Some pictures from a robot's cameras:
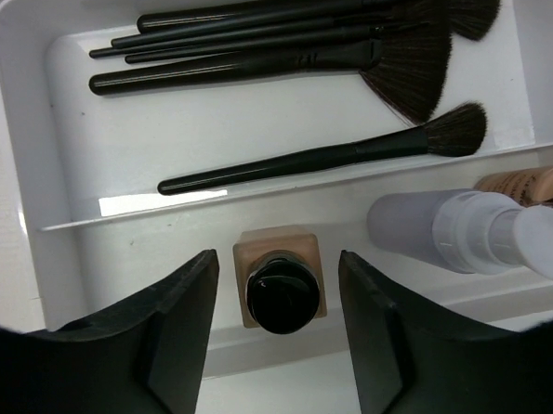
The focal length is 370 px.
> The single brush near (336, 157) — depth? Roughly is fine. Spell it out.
nineteen centimetres
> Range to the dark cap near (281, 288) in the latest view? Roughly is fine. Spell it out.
ten centimetres
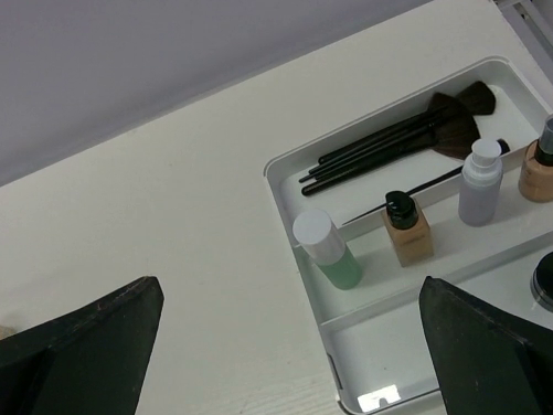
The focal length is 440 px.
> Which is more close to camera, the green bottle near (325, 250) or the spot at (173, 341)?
the green bottle near (325, 250)
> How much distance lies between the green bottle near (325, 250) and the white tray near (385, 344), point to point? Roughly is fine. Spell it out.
eleven centimetres
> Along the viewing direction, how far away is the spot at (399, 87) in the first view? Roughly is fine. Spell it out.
nineteen centimetres
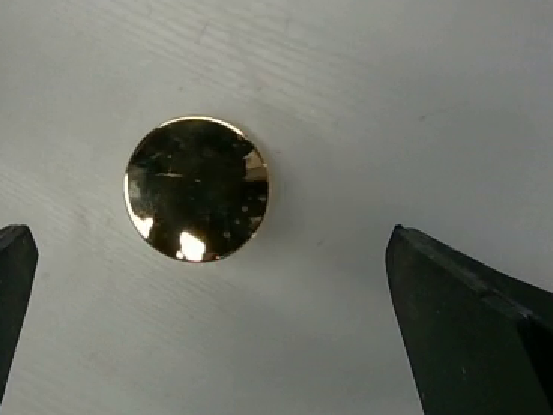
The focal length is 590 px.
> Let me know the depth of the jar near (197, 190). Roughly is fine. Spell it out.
twenty-three centimetres
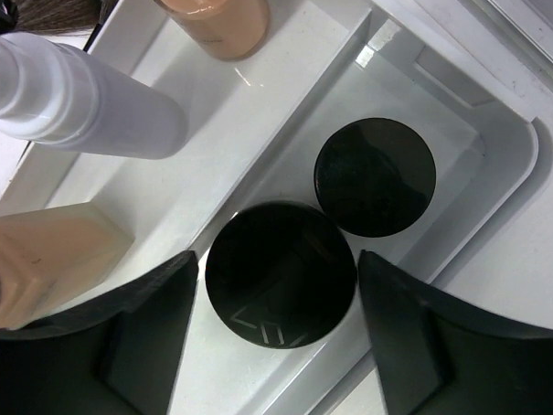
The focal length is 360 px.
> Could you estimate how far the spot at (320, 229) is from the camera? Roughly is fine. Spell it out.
fourteen centimetres
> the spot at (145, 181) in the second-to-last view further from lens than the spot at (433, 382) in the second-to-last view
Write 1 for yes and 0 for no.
1
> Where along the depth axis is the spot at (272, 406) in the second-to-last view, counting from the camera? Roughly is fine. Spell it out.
twenty-seven centimetres
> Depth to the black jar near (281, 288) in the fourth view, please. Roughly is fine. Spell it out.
fourteen centimetres
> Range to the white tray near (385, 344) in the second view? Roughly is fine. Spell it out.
thirty-seven centimetres
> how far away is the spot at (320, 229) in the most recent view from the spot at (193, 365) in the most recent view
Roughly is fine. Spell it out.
eleven centimetres
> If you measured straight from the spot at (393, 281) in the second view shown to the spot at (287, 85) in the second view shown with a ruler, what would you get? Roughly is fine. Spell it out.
twenty-nine centimetres
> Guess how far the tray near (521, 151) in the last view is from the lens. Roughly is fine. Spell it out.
thirteen centimetres
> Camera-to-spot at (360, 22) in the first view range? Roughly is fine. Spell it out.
eighteen centimetres
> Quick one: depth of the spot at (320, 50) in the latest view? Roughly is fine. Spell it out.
sixteen centimetres
